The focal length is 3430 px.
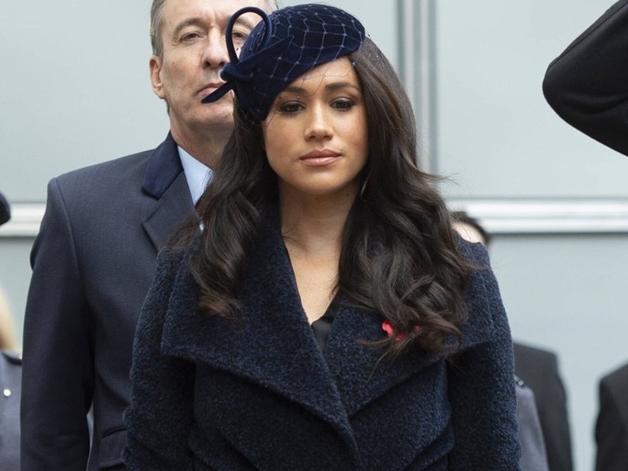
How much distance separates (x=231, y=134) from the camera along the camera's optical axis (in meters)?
5.66

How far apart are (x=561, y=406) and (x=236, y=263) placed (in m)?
5.93

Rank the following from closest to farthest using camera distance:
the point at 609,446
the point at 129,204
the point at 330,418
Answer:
the point at 330,418
the point at 129,204
the point at 609,446

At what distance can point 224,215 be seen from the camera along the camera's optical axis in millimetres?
5308

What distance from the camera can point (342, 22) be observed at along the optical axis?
5.23m

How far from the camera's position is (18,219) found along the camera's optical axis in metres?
11.6

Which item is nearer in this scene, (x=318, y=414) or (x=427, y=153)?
(x=318, y=414)

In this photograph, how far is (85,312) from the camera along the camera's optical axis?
619 centimetres

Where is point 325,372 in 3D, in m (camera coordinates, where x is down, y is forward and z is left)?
(0.20, 4.93, -0.02)

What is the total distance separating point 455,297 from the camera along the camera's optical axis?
506cm

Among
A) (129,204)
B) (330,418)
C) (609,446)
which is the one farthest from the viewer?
(609,446)

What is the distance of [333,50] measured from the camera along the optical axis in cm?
513

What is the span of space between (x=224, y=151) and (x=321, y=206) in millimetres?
305

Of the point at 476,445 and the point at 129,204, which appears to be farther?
the point at 129,204

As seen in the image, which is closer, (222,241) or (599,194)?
(222,241)

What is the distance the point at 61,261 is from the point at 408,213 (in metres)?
1.10

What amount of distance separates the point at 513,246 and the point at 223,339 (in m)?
7.27

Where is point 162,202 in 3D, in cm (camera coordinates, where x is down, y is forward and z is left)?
(-6, 627, 28)

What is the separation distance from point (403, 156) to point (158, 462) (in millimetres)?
602

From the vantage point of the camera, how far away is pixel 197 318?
16.7 feet

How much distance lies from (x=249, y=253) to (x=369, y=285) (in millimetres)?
214

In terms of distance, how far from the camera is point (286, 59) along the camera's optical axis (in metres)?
5.11

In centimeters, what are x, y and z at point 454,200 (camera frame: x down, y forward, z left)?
(-12, 1203, -49)
